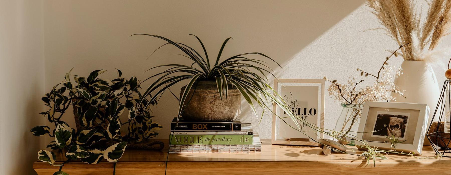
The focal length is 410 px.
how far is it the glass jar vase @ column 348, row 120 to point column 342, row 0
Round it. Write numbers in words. fifty-four centimetres
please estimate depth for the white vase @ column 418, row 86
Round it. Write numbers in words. one hundred fifty-eight centimetres
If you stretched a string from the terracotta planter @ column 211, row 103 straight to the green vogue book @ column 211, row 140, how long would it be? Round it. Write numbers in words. thirteen centimetres
